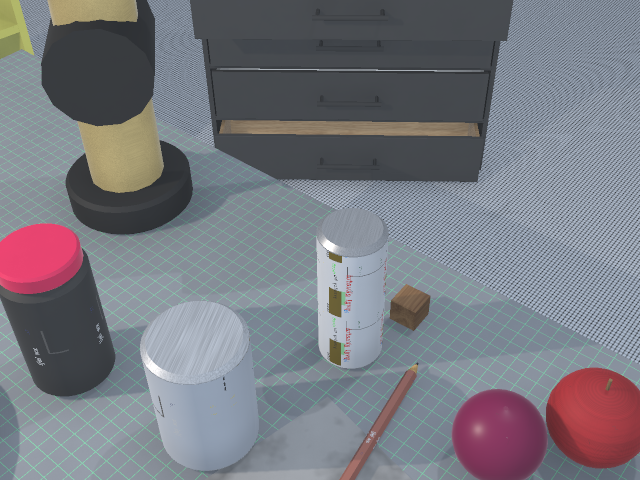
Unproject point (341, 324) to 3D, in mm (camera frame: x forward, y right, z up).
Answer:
(623, 17, -65)

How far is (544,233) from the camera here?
5.941ft

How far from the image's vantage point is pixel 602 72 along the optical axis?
91.31 inches

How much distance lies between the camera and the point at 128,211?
2.515ft

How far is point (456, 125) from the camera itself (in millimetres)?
2023

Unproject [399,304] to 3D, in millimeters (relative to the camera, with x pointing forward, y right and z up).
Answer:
(683, 67, -54)

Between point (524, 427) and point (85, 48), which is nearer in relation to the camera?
point (524, 427)

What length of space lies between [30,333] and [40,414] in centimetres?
8.2

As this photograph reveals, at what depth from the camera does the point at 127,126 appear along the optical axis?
2.418 ft

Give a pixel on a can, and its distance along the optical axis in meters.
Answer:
(351, 286), 0.593 meters

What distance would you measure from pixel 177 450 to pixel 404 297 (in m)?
0.229

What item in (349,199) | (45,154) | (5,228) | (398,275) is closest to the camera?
(398,275)

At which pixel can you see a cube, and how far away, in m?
[409,307], 0.680 m

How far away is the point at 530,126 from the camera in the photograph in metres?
2.123

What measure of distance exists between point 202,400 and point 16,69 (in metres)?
0.664

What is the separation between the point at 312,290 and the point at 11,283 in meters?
0.268

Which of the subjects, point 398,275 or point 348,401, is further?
point 398,275

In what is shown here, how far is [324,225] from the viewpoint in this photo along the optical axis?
0.592m

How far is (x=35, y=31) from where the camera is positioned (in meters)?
2.544
